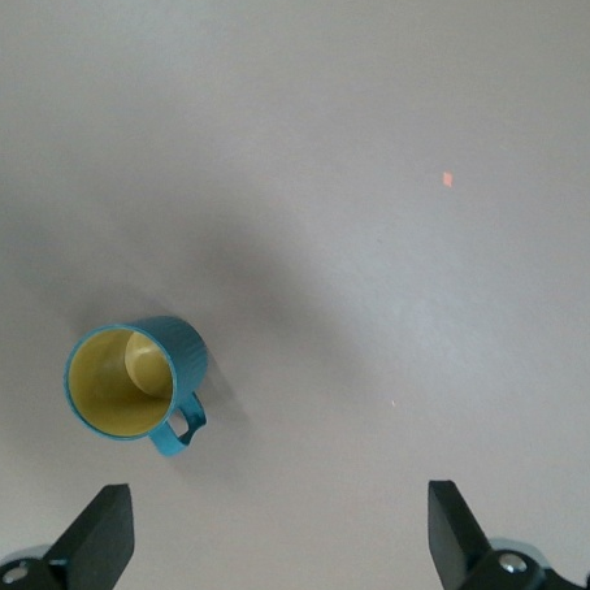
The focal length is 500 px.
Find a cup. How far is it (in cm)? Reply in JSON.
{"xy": [135, 373], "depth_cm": 43.8}
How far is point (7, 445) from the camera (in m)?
0.456
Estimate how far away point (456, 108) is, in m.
0.410
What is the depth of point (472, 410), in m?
0.428
